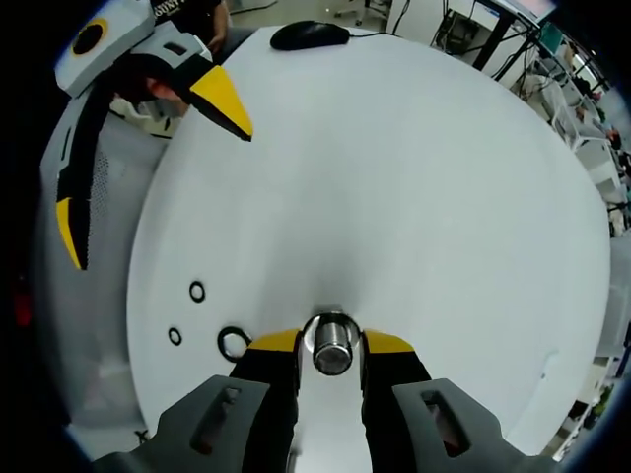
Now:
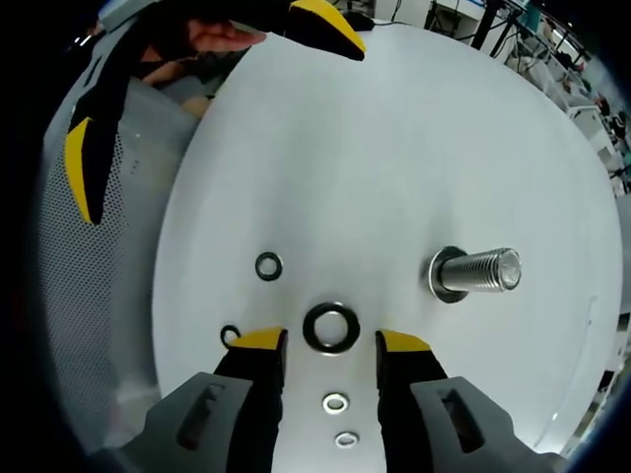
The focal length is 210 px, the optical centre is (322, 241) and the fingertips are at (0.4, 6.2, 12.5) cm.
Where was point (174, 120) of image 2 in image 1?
[141, 149]
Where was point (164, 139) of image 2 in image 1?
[133, 164]
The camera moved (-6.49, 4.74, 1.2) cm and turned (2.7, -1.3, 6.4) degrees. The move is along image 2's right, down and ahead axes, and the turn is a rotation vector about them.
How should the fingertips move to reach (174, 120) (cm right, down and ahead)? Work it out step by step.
In image 1: (141, 149)
Lens distortion: too large to triangulate
Depth ≈ 14.4 cm
Right of the camera ≈ -14.9 cm
Down from the camera ≈ -12.1 cm
From the fingertips = (right, down, depth) - fingertips = (-14.9, -12.1, 14.4) - (0.4, 6.2, 12.5) = (-15.3, -18.3, 1.9) cm
Between the fingers? no
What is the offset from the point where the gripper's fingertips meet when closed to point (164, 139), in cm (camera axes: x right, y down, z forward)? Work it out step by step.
In image 1: (133, 164)
Lens distortion: too large to triangulate
Depth ≈ 14.1 cm
Right of the camera ≈ -15.4 cm
Down from the camera ≈ -9.8 cm
From the fingertips = (right, down, depth) - fingertips = (-15.4, -9.8, 14.1) - (0.4, 6.2, 12.5) = (-15.8, -16.0, 1.6) cm
Between the fingers? no
